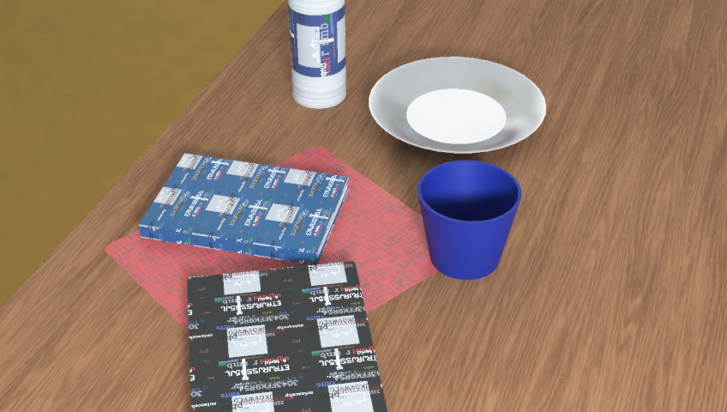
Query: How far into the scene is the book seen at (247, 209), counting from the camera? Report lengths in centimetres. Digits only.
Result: 104.3
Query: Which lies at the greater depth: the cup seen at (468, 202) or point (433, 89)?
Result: point (433, 89)
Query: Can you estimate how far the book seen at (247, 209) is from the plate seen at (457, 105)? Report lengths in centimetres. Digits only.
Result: 29.1
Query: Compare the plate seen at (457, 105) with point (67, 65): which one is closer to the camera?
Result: plate seen at (457, 105)
